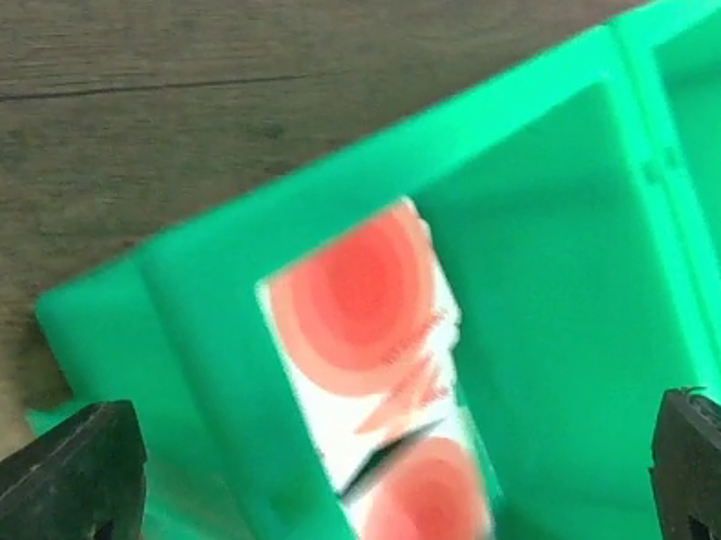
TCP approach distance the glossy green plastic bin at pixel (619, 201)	7.6 cm
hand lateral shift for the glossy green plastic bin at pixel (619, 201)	5.1 cm to the right
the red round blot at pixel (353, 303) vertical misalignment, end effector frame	2.8 cm down
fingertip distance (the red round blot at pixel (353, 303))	7.9 cm
